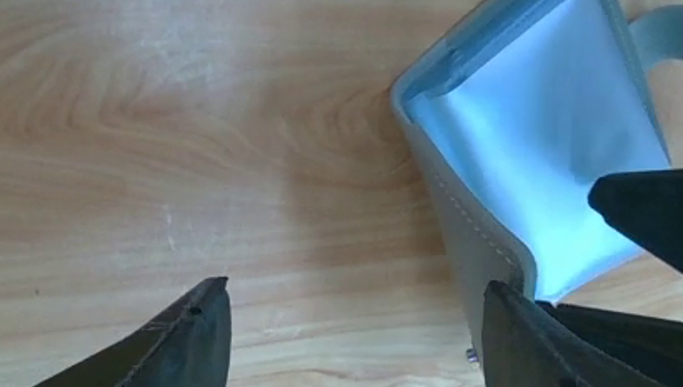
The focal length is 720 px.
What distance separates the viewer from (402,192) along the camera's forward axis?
21.5 centimetres

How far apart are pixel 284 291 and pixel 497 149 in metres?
0.075

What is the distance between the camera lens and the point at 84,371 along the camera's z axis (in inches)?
3.72

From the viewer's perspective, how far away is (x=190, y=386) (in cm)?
11.2

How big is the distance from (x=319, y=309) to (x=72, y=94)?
93mm

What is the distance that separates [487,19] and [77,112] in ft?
0.374

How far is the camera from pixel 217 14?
17.1 cm

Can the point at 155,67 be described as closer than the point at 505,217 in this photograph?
Yes

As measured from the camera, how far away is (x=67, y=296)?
17.4 cm

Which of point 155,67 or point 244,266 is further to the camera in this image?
point 244,266

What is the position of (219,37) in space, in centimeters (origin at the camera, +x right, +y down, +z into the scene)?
(-2.9, -3.7, 17.4)

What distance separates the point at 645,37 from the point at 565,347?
169 mm

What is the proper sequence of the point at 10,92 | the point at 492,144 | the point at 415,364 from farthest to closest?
1. the point at 415,364
2. the point at 492,144
3. the point at 10,92

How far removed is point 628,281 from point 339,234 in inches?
5.60

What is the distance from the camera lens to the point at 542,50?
0.682ft

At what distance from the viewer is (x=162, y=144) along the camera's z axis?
175 mm

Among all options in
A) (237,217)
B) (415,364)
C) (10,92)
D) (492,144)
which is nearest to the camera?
(10,92)

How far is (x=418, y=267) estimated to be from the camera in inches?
8.96

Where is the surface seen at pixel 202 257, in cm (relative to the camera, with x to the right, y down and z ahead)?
(-3.6, 1.7, 18.9)

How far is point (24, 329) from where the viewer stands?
171 mm

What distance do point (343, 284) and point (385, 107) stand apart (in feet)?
0.176

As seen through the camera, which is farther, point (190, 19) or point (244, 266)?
point (244, 266)

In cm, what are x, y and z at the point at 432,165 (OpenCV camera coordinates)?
(2.4, -0.7, 19.1)
